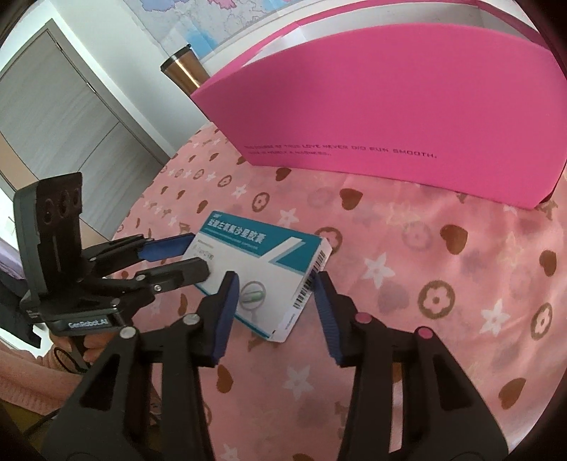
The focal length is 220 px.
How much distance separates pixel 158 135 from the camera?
118.8 centimetres

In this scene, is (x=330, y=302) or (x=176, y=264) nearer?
(x=330, y=302)

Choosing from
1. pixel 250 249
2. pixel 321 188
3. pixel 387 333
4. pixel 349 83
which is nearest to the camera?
pixel 387 333

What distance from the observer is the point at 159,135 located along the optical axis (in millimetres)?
1191

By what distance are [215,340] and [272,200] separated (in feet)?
0.446

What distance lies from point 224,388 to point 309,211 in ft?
0.457

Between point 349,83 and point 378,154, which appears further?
point 378,154

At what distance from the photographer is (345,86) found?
0.286 feet

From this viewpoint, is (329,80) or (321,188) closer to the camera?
(329,80)

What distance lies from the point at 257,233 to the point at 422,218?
0.352ft

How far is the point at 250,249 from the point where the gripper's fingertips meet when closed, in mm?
27

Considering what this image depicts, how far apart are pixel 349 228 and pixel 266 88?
0.103m

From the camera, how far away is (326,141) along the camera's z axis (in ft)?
0.439

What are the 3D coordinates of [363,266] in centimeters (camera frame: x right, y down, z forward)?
(5.0, 2.5, 11.5)

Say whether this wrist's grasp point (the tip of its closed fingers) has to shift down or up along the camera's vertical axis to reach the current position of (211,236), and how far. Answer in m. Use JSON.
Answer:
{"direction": "up", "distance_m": 0.025}

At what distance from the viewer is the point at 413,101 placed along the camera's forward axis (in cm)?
7.2

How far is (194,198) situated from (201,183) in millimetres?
27

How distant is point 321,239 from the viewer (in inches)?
4.72

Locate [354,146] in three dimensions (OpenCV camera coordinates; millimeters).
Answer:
(49, -47, 124)

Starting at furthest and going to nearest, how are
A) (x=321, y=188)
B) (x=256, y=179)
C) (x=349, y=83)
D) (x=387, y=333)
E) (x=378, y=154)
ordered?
1. (x=256, y=179)
2. (x=321, y=188)
3. (x=378, y=154)
4. (x=349, y=83)
5. (x=387, y=333)

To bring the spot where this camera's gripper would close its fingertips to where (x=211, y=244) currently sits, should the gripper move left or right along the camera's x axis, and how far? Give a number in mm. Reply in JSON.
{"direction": "left", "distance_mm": 49}

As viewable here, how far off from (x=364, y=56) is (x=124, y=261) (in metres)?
0.222

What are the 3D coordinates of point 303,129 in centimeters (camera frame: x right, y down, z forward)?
(1.9, -6.2, 13.5)

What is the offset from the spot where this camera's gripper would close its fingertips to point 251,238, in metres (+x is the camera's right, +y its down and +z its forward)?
(-0.017, -0.026, 0.015)

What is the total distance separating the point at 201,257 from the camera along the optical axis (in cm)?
15.9

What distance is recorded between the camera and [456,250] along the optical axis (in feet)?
0.289

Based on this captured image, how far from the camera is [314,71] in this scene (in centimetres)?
8.8
